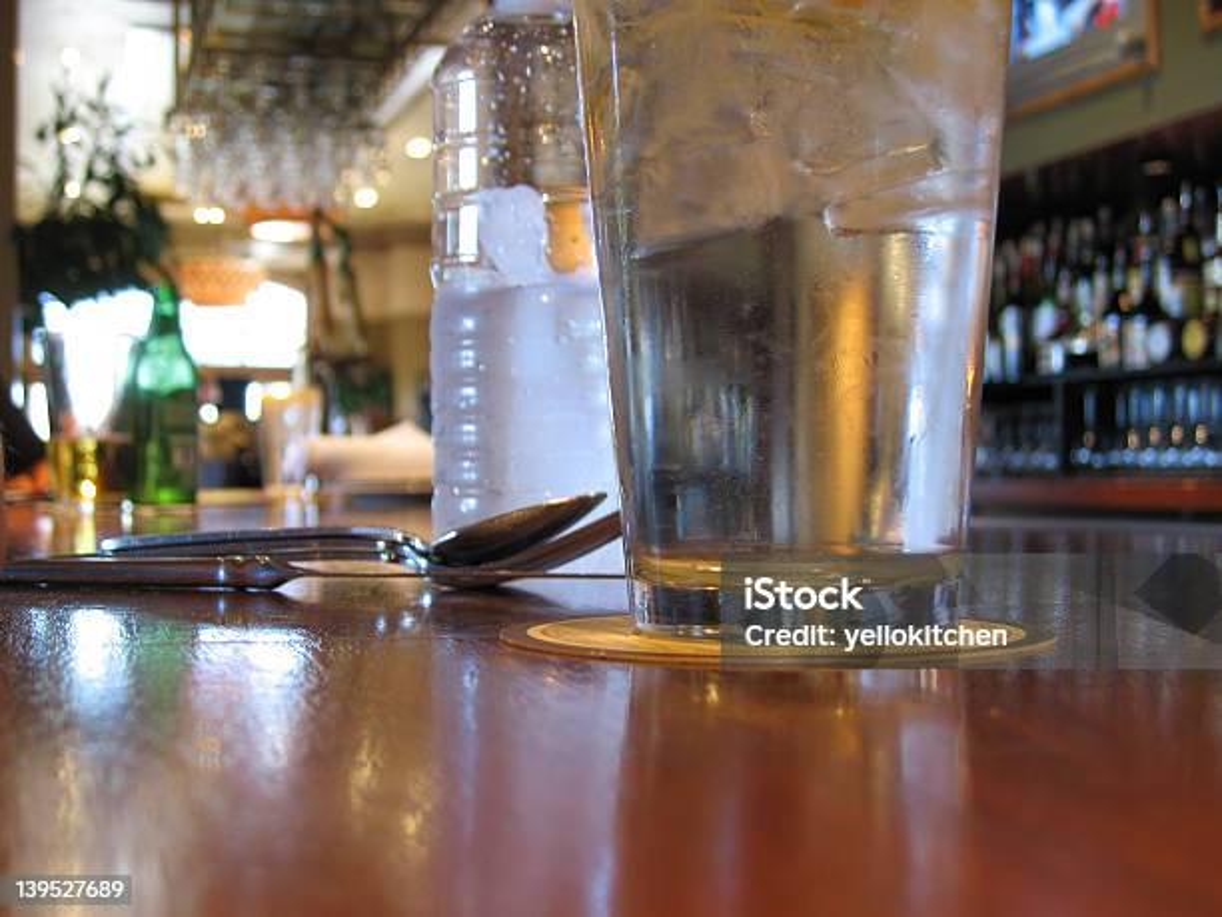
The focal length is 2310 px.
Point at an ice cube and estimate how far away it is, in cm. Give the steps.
Pixel: (514, 232)
Edge pixels: (502, 188), (528, 282)
Apparent size = √((528 - 502)² + (282 - 188)²) = 98 px
True size ≈ 2.8 cm
Distance from the camera = focal length × true size / apparent size = 2310 × 2.8 / 98 = 66.0 cm
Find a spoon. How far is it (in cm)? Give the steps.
Pixel: (392, 540)
Edge pixels: (100, 552), (604, 496)
Apparent size = √((604 - 100)² + (552 - 496)²) = 507 px
True size ≈ 12.4 cm
Distance from the camera = focal length × true size / apparent size = 2310 × 12.4 / 507 = 56.5 cm
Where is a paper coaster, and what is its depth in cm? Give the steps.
Pixel: (713, 652)
Edge pixels: (502, 640), (1045, 652)
Apparent size = √((1045 - 502)² + (652 - 640)²) = 543 px
True size ≈ 10.2 cm
Distance from the camera = focal length × true size / apparent size = 2310 × 10.2 / 543 = 43.4 cm
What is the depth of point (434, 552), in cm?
56.6
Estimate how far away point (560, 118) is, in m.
0.680
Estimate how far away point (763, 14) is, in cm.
45.4
